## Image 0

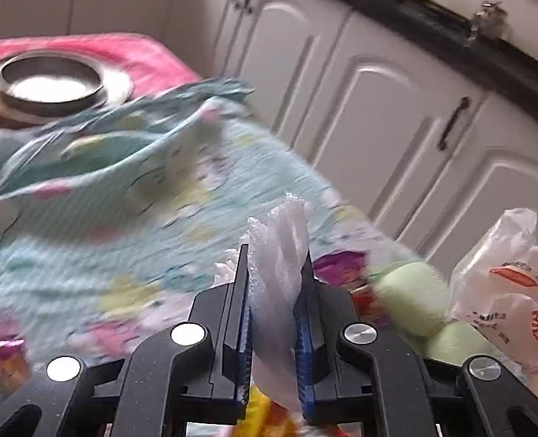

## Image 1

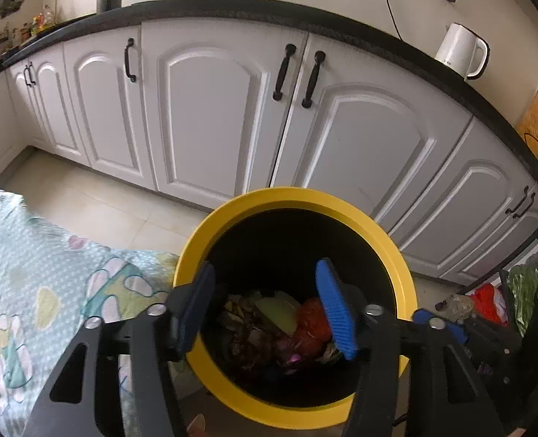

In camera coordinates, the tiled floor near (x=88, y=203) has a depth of 78.5 centimetres.
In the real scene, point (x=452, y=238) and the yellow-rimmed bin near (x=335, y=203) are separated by 60.9 centimetres, point to point.
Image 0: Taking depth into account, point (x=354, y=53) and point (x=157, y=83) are 56.9 centimetres apart.
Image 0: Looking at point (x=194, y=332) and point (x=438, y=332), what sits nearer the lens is point (x=194, y=332).
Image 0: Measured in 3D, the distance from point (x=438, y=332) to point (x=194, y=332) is 28.4 centimetres.
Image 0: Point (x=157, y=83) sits 51.8 centimetres from the camera.
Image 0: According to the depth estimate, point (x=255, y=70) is 116.9 centimetres from the camera.
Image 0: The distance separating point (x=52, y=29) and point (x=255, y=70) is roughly 76.8 centimetres.
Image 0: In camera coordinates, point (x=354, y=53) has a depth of 90.0 centimetres.
